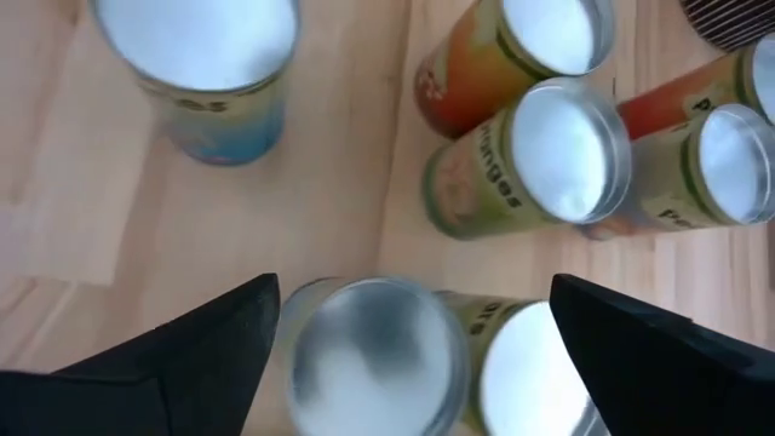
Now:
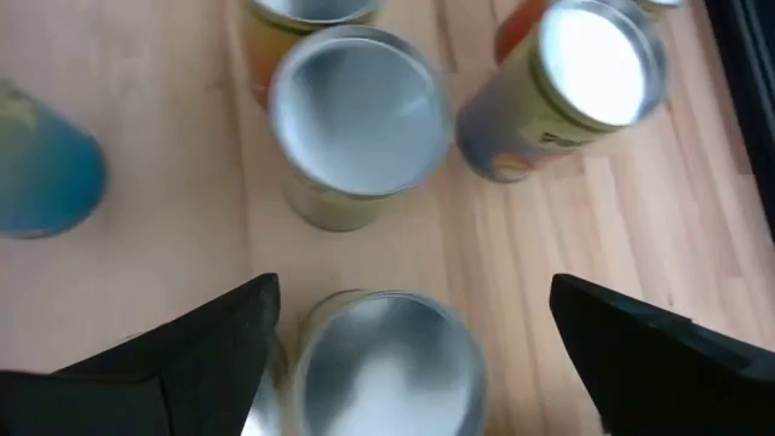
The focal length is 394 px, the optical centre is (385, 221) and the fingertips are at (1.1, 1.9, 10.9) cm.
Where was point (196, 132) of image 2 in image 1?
[362, 116]
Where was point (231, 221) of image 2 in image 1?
[371, 207]
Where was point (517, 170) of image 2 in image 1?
[614, 231]
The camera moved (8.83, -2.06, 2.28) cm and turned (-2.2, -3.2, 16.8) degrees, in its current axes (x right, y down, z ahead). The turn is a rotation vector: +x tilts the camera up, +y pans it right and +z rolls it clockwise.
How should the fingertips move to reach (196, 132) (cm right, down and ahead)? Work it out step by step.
Same point in image 1: (362, 116)
Lens distortion: small
With the camera's turn undone = (362, 116) rotated by (2.2, 3.2, -16.8) degrees = (352, 108)
Disparity in x = 352 - 196 = 156 px
Pixels from centre = 352 - 385 = -33 px
Depth = (focal length × move right - pixels from centre × move ahead) / disparity = (394 × 8.83 - (-33) × 2.28) / 156 = (3479.02 - (-75.24)) / 156 = 3554.26 / 156 = 22.8 cm
Right of the camera = (x - centre x) × depth / focal length = (196 - 385) × 22.8 / 394 = -10.9 cm
Down from the camera = (y - centre y) × depth / focal length = (132 - 221) × 22.8 / 394 = -5.2 cm
Offset = (right, down, depth) - fingertips = (-10.9, -5.2, 22.8) - (1.1, 1.9, 10.9) = (-12.0, -7.1, 11.9) cm
Between the fingers? no
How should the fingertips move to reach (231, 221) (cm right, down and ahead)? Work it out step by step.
Same point in image 1: (371, 207)
Lens distortion: small
With the camera's turn undone = (371, 207) rotated by (2.2, 3.2, -16.8) degrees = (387, 194)
Disparity in x = 387 - 231 = 156 px
Pixels from centre = 387 - 385 = 2 px
Depth = (focal length × move right - pixels from centre × move ahead) / disparity = (394 × 8.83 - 2 × 2.28) / 156 = (3479.02 - 4.56) / 156 = 3474.46 / 156 = 22.3 cm
Right of the camera = (x - centre x) × depth / focal length = (231 - 385) × 22.3 / 394 = -8.7 cm
Down from the camera = (y - centre y) × depth / focal length = (221 - 221) × 22.3 / 394 = 0.0 cm
Offset = (right, down, depth) - fingertips = (-8.7, 0.0, 22.3) - (1.1, 1.9, 10.9) = (-9.8, -1.9, 11.4) cm
Between the fingers? no
